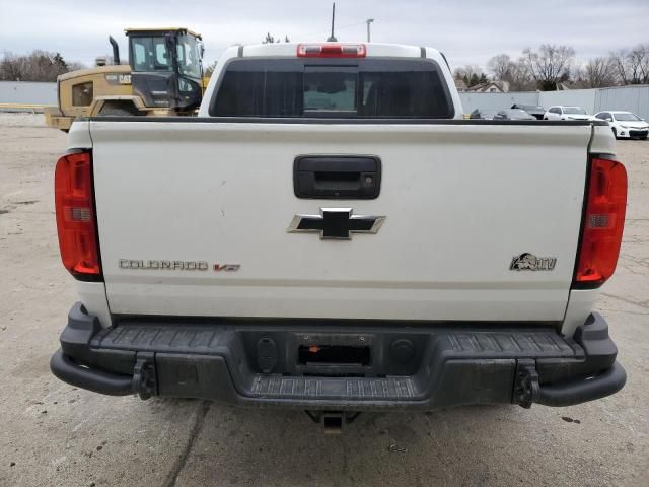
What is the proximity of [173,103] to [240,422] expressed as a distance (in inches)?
509

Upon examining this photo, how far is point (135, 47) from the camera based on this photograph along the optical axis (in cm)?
1438

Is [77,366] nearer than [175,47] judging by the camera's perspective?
Yes

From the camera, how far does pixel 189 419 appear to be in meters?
3.30

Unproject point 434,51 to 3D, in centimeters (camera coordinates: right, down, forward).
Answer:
(87, -151, 403)

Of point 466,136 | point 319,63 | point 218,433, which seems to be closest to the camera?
point 466,136

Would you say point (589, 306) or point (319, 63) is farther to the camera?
point (319, 63)

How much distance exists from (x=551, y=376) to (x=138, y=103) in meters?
14.5

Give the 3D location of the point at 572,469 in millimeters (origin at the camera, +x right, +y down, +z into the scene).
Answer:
(1387, 1262, 2861)

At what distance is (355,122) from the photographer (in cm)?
220

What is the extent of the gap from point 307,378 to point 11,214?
8.53m

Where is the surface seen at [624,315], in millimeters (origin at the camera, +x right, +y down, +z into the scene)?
(2922, 697, 4988)

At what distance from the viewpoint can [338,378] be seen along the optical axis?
2.41 meters

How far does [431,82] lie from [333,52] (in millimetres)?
813

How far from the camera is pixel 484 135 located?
2182 mm

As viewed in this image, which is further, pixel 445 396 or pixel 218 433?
pixel 218 433

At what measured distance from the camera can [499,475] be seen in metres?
2.81

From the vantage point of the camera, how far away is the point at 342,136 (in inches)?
87.4

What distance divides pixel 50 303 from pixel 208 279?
3.47 m

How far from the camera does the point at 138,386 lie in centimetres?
222

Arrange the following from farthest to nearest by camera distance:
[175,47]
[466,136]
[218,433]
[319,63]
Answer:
[175,47], [319,63], [218,433], [466,136]

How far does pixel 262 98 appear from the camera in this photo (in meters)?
3.89

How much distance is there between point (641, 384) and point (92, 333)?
3722 millimetres
